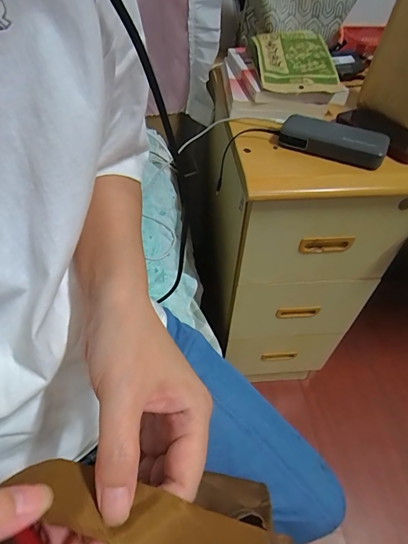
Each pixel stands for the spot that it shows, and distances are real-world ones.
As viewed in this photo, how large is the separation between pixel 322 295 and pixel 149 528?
763 mm

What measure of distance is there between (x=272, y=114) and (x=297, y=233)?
0.698 feet

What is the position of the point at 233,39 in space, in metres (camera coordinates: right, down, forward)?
(0.073, -0.569, 0.838)

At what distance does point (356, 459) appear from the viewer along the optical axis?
936 millimetres

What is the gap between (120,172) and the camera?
1.032ft

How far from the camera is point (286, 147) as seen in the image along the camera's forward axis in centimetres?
56.3

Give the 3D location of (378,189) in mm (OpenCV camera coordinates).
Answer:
(254, -121, 500)

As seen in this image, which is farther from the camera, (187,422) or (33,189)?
(33,189)

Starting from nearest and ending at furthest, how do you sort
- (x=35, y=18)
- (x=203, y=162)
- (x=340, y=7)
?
(x=35, y=18) < (x=340, y=7) < (x=203, y=162)

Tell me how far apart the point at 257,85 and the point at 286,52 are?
0.147 metres

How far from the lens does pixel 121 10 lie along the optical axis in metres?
0.192

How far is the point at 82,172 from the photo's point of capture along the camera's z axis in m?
0.211

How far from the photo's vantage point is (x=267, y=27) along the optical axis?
754mm

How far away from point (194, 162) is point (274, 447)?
842 mm

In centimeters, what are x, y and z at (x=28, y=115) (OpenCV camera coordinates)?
(-9.8, -8.7, 19.1)

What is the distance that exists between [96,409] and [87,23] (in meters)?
0.301

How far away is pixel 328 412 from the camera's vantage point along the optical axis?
1.029 meters

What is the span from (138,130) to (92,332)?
0.578 ft

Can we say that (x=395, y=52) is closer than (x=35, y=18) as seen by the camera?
No

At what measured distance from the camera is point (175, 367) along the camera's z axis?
19.5 cm

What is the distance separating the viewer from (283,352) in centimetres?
92.1

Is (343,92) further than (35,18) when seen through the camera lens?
Yes

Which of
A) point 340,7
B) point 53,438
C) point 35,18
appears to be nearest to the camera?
point 35,18
